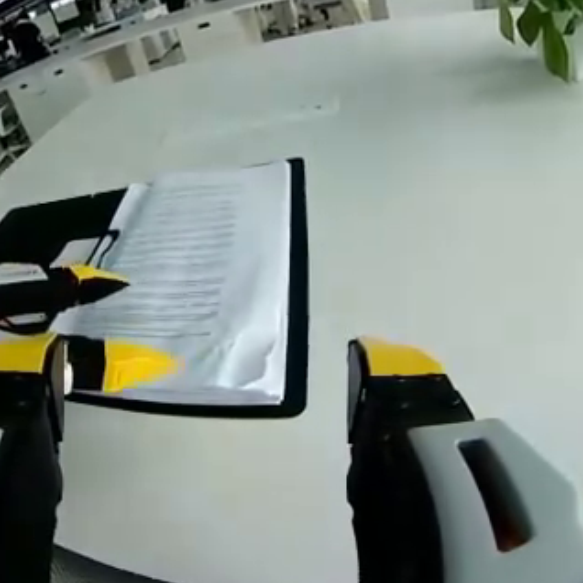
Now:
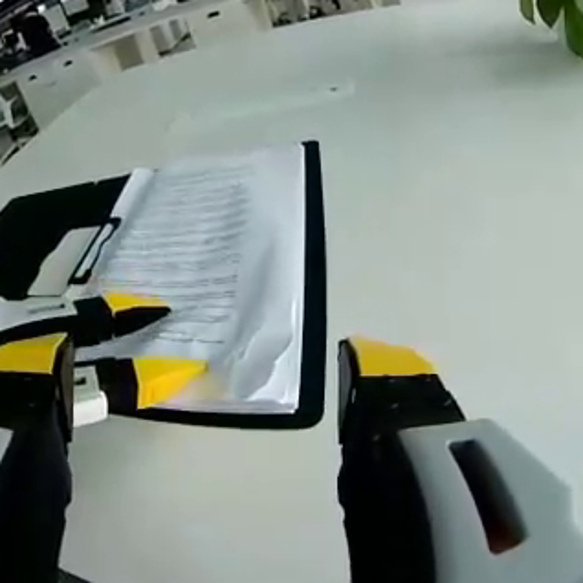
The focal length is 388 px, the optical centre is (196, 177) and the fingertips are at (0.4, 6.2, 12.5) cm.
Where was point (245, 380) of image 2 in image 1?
[233, 374]
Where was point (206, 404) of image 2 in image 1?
[197, 396]
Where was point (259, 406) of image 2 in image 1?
[248, 397]
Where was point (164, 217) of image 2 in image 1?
[157, 226]
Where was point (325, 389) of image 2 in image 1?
[308, 382]
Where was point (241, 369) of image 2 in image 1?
[228, 364]
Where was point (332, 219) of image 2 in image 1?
[315, 229]
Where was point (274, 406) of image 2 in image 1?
[261, 397]
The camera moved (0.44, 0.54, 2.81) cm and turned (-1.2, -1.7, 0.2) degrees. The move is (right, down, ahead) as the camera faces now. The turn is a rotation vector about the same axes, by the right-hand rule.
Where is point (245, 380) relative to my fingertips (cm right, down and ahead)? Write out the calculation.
In image 1: (233, 374)
Lens distortion: large, but it mostly cancels out here
Corrected for the turn = (233, 374) rotated by (1.2, 1.7, -0.2) degrees = (245, 364)
Parallax in y = 364 - 380 = -16 px
Pixels from centre = 364 - 177 = 187 px
Depth = (focal length * move down - pixels from centre * move ahead) / parallax = (388 * 0.54 - 187 * 2.81) / (-16) = (209.52 - 525.47) / (-16) = -315.95 / (-16) = 19.7 cm
Right of the camera: about 2.7 cm
Down from the camera: about 11.5 cm
Offset = (right, down, depth) - fingertips = (2.7, 11.5, 19.7) - (0.4, 6.2, 12.5) = (2.3, 5.3, 7.2) cm
Is that point where the fingertips would close? no
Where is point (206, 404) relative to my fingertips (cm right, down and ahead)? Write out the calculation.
In image 1: (197, 396)
Lens distortion: large, but it mostly cancels out here
Corrected for the turn = (197, 396) rotated by (1.2, 1.7, -0.2) degrees = (209, 385)
Parallax in y = 385 - 404 = -19 px
Pixels from centre = 385 - 177 = 208 px
Depth = (focal length * move down - pixels from centre * move ahead) / parallax = (388 * 0.54 - 208 * 2.81) / (-19) = (209.52 - 584.48) / (-19) = -374.96 / (-19) = 19.7 cm
Right of the camera: about 0.5 cm
Down from the camera: about 13.2 cm
Offset = (right, down, depth) - fingertips = (0.5, 13.2, 19.7) - (0.4, 6.2, 12.5) = (0.1, 7.0, 7.2) cm
Is that point where the fingertips would close? no
